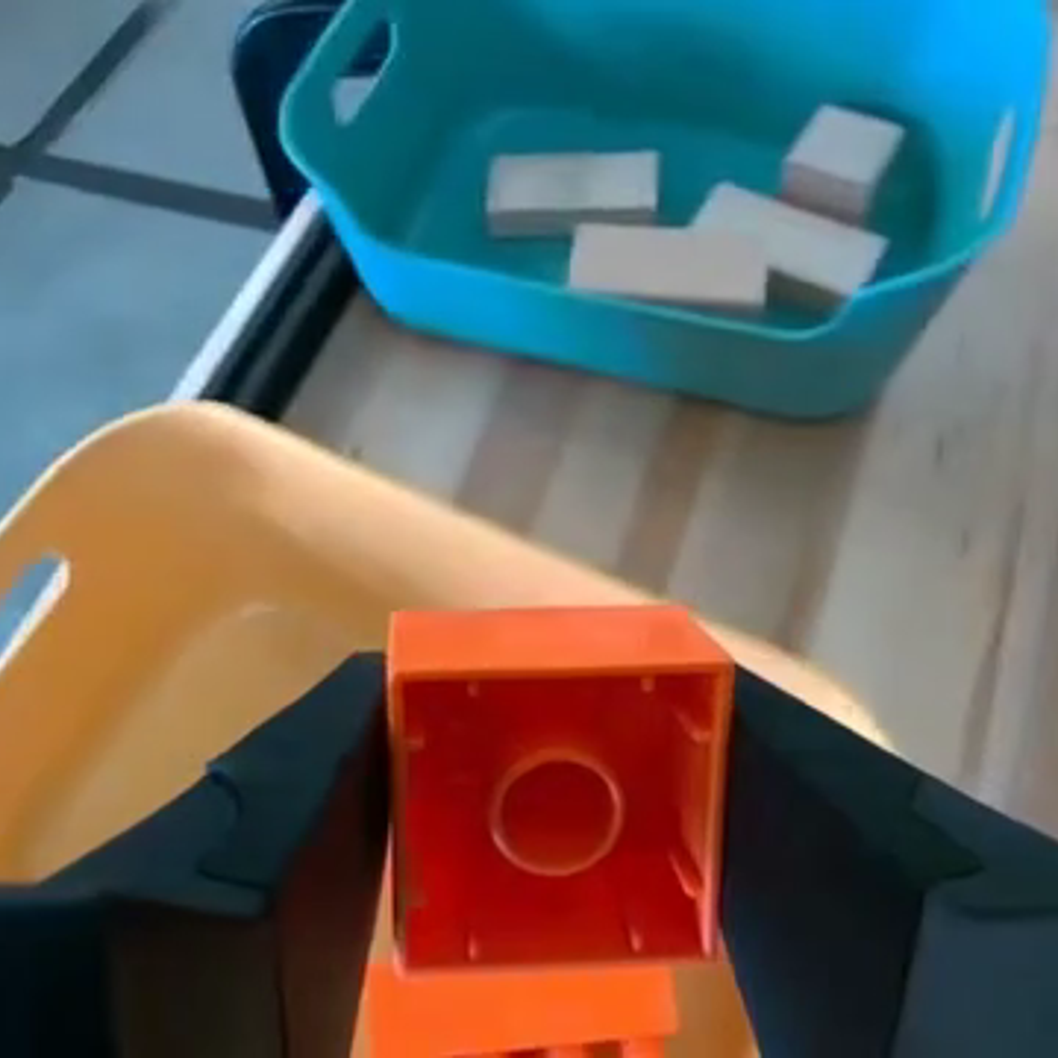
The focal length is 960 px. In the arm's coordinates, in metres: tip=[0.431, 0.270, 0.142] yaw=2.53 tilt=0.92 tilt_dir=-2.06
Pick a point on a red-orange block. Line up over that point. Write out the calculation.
Red-orange block: at (556, 824)
Going straight down, the gripper lands at: (548, 704)
Error right in the picture ≈ 0.001 m
Error up in the picture ≈ -0.017 m
Picture right, in the arm's axes = (cos(yaw), sin(yaw)) = (cos(2.53), sin(2.53)) = (-0.819, 0.574)
Picture up, in the arm's axes = (-sin(yaw), cos(yaw)) = (-0.574, -0.819)
Move = error right × picture right + error up × picture up = 0.001 × (-0.819, 0.574) + (-0.017) × (-0.574, -0.819) = (0.009, 0.014) m
New position = tip + move = (0.431, 0.270) + (0.009, 0.014) = (0.440, 0.284) m
Distance to move = √(0.009² + 0.014²) = 0.017 m
Already lined up (within 0.02 m)? 0.017 < 0.02, so yes
